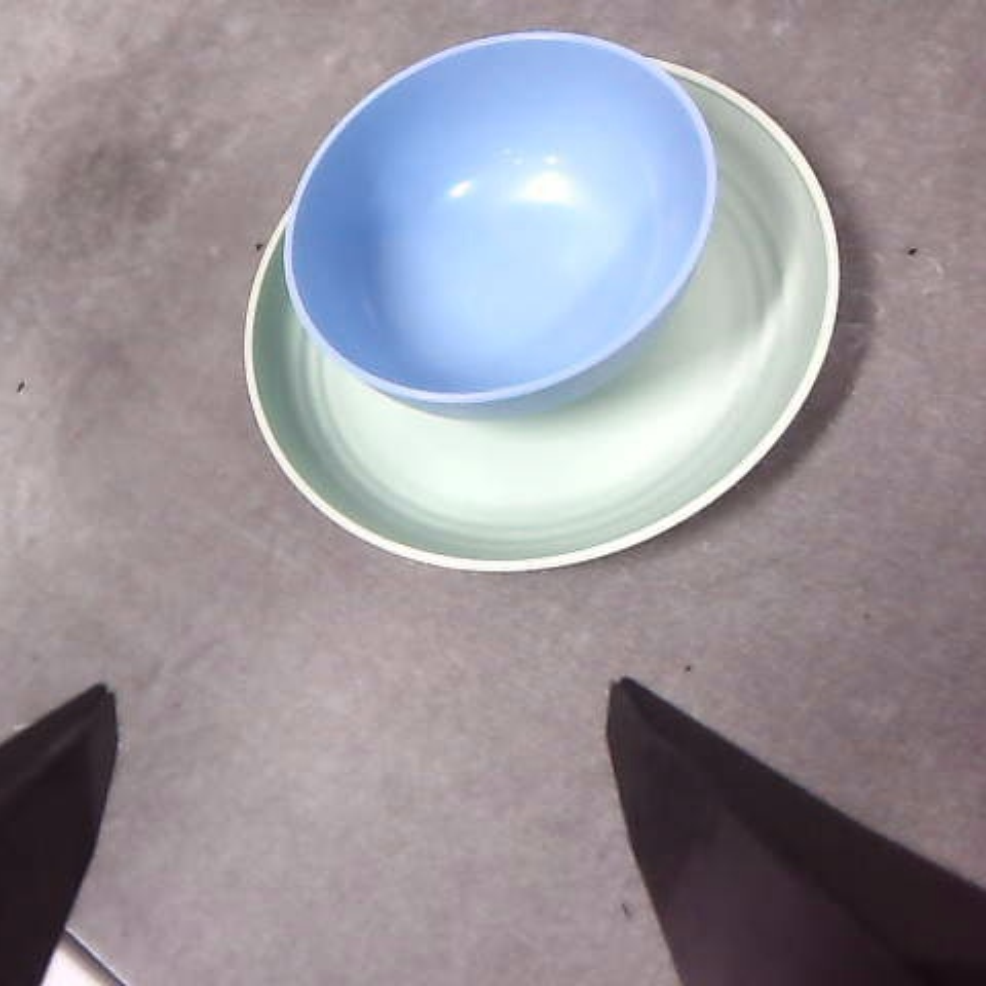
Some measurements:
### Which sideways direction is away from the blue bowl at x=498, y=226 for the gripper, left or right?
Left.

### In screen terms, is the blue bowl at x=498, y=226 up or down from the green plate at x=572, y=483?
Up.

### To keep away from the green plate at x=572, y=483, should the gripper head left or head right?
Left.

